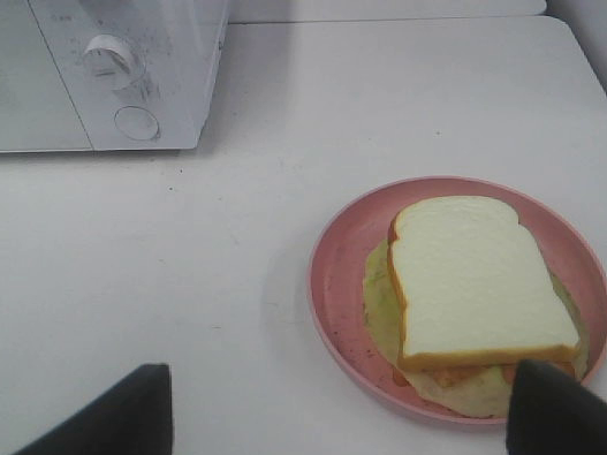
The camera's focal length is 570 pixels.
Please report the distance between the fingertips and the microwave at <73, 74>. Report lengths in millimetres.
432 mm
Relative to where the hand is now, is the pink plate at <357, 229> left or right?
right
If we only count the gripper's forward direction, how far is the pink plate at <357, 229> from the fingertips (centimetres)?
32.9 cm
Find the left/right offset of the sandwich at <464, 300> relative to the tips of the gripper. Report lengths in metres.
0.083 m to the right
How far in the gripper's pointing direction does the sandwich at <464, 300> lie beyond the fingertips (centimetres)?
22.7 cm
